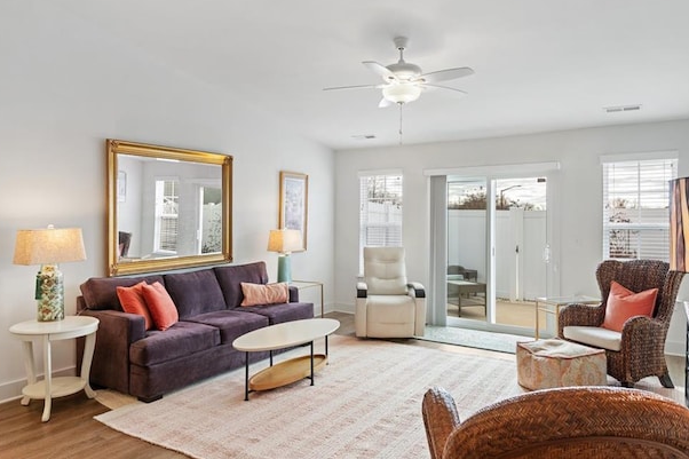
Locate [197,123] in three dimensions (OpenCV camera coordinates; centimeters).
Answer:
(-160, -116, 516)

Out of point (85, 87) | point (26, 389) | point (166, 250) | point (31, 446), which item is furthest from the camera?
point (166, 250)

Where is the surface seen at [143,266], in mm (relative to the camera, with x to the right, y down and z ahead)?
(-1969, 359, 4647)

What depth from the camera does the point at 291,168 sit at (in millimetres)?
6409

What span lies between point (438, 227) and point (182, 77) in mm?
3614

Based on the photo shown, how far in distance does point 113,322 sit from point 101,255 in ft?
2.76

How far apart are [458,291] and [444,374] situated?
2.18 metres

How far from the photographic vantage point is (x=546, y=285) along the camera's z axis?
18.2 feet

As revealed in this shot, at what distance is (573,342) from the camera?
4.15 m

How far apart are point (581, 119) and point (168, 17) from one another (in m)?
4.17

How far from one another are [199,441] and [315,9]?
303cm

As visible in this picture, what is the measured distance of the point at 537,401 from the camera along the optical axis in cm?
109

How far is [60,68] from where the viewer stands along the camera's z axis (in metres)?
3.97

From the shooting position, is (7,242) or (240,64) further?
(240,64)

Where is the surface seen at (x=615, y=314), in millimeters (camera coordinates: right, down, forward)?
(2377, 744, 4122)

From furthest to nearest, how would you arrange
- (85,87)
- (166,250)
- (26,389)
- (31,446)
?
(166,250), (85,87), (26,389), (31,446)

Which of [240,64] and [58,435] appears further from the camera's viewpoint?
[240,64]

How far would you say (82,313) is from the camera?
396 cm

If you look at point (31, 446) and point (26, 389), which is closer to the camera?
point (31, 446)

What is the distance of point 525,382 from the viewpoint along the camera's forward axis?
3.68 meters

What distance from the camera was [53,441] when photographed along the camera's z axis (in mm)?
2985

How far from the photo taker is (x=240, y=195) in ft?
18.7

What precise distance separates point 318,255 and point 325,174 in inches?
48.2
